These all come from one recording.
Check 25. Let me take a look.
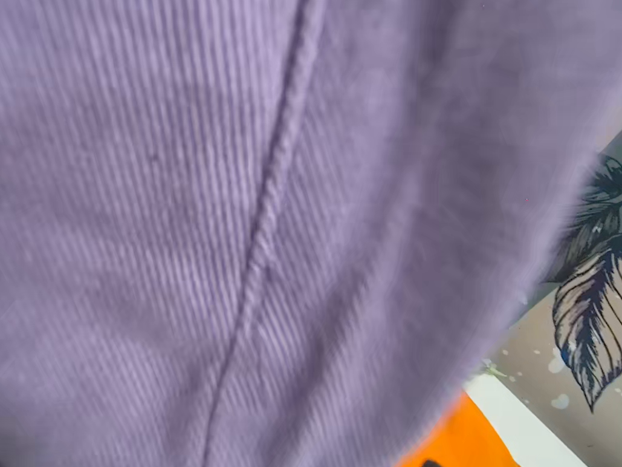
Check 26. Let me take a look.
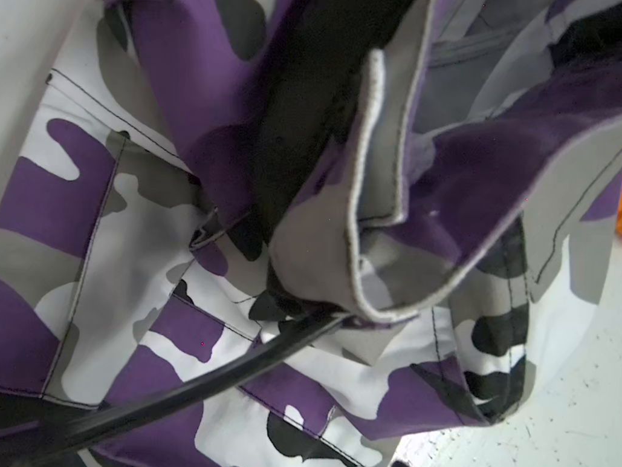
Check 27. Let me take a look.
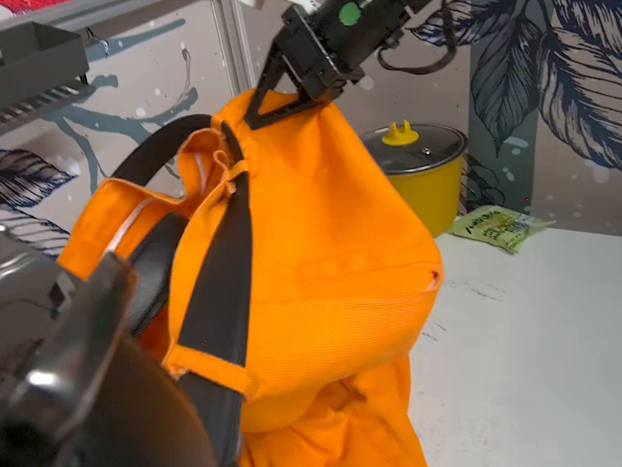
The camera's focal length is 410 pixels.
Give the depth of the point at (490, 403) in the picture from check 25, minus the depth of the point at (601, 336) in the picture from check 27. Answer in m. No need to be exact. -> 0.13 m.
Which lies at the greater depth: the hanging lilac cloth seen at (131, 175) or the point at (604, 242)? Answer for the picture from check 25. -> The point at (604, 242).
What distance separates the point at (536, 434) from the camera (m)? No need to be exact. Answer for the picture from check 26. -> 0.29 m.
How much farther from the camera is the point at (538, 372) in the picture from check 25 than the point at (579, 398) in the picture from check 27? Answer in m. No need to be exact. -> 0.29 m.
